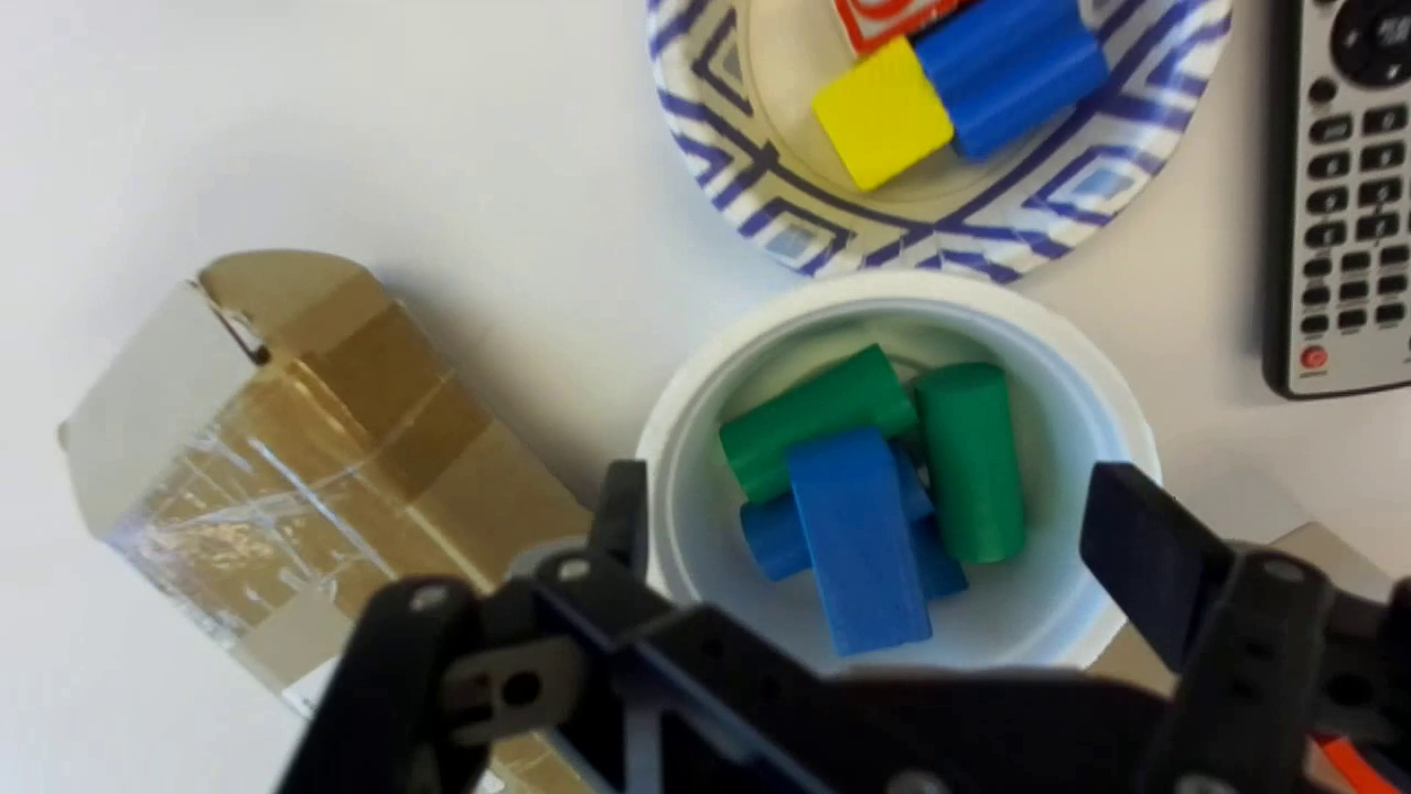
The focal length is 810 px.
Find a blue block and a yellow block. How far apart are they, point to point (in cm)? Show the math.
Blue block: at (844, 483), depth ≈ 25.1 cm
Yellow block: at (879, 108), depth ≈ 23.5 cm
Difference in the image plane ≈ 11.1 cm
Depth difference = 25.1 − 23.5 = 1.6 cm
Total distance = √(difference in the image plane² + depth difference²) = √(11.1² + 1.6²) = 11.2 cm
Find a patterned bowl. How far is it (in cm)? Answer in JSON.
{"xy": [987, 218], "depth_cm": 25.6}
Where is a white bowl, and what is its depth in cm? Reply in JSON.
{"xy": [1036, 615], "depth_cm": 27.2}
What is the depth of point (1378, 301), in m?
0.257
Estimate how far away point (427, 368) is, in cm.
25.1
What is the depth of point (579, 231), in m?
0.279
